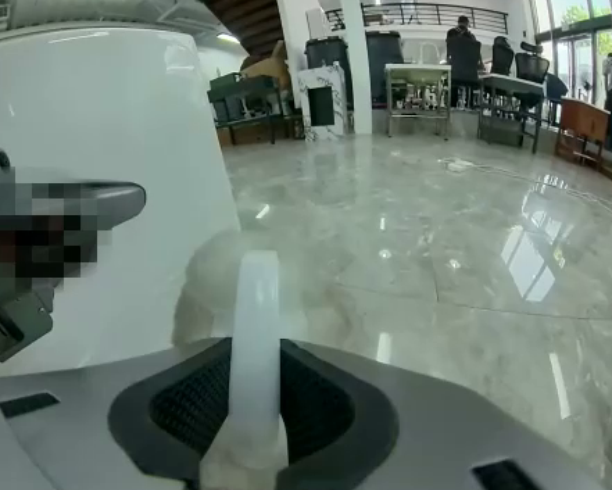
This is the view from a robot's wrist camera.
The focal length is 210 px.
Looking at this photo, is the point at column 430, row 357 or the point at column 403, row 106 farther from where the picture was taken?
The point at column 403, row 106.
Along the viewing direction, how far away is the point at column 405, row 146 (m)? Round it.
1.8 m.
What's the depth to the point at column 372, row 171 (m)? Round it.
1.2 m.
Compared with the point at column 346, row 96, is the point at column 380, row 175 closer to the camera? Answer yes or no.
Yes.
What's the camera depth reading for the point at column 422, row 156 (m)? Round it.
1.5 m.
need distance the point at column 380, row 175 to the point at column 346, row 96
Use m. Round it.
1.9 m.
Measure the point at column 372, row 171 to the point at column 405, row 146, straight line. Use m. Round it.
0.9 m.
